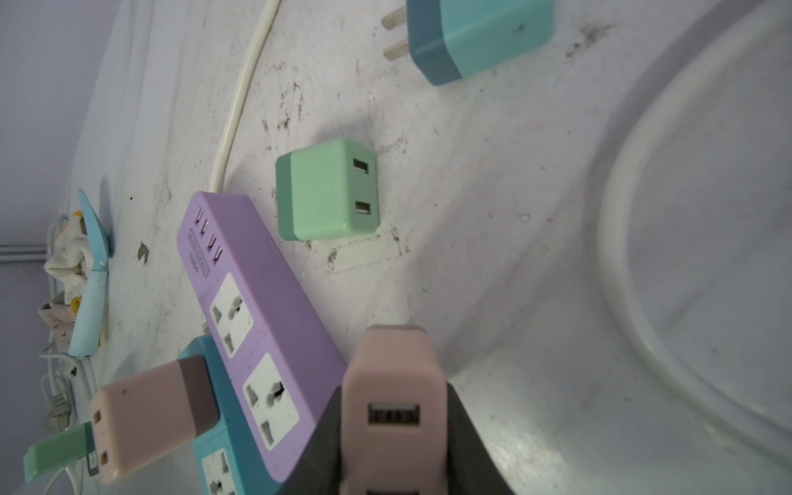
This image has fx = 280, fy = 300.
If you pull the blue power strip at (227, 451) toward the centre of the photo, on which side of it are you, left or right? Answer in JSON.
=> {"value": "right"}
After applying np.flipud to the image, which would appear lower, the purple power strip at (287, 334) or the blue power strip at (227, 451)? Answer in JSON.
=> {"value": "the purple power strip"}
